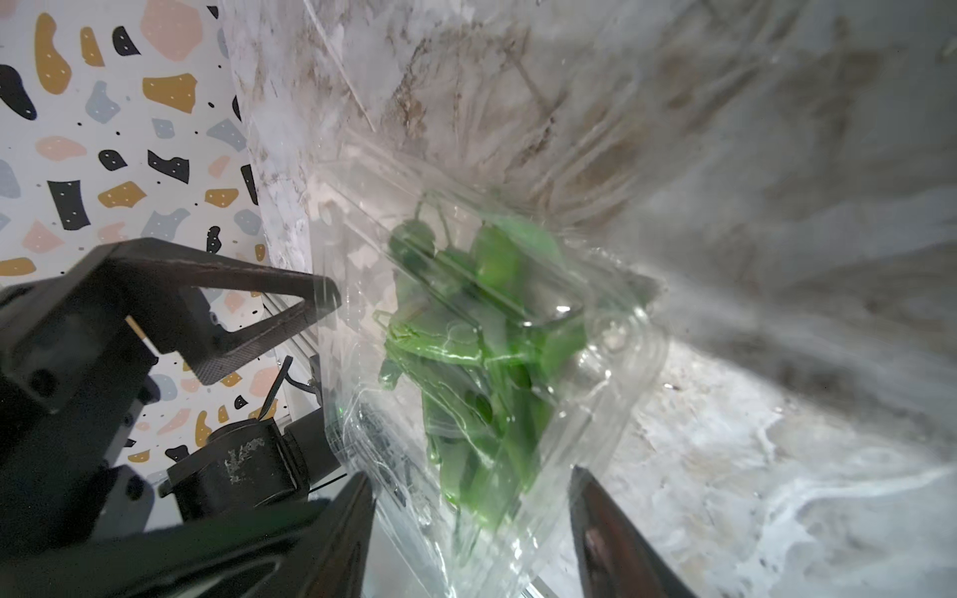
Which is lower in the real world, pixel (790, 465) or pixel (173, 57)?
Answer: pixel (790, 465)
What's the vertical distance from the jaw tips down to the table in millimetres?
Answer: 76
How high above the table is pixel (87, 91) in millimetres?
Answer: 118
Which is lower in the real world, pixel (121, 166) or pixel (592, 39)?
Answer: pixel (592, 39)
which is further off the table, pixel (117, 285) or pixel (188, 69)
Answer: pixel (117, 285)
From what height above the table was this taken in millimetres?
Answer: 124
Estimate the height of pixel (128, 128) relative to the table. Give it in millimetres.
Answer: 95
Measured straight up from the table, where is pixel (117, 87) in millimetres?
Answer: 93
